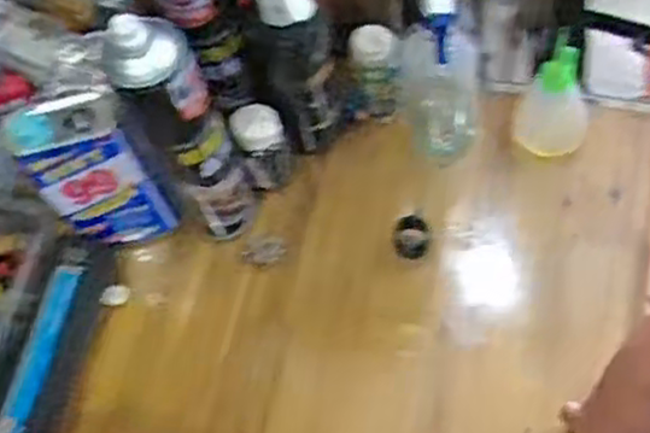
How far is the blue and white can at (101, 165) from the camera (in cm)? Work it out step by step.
Edges: (45, 97), (145, 242)
Physical size ≈ 15.4 cm
Size in pixels = √((145 − 45)² + (242 − 97)²) = 176 px
Focal length ≈ 860 px
Distance from the camera = focal length × physical size / size in pixels = 860 × 15.4 / 176 = 75.2 cm
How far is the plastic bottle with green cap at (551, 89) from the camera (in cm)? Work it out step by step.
Edges: (577, 48), (525, 152)
Physical size ≈ 11.1 cm
Size in pixels = √((577 − 525)² + (152 − 48)²) = 116 px
Distance from the camera = focal length × physical size / size in pixels = 860 × 11.1 / 116 = 82.3 cm
